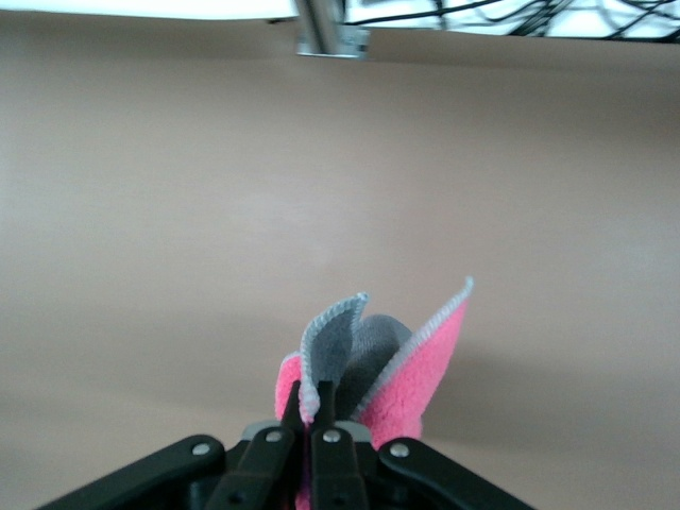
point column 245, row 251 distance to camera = 51 centimetres.
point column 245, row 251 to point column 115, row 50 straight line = 33 centimetres.
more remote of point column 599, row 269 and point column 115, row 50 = Point column 115, row 50.
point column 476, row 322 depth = 48 centimetres.
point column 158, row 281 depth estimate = 52 centimetres.
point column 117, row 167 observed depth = 54 centimetres.
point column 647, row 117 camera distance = 47 centimetres.
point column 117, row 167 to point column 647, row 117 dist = 65 centimetres.
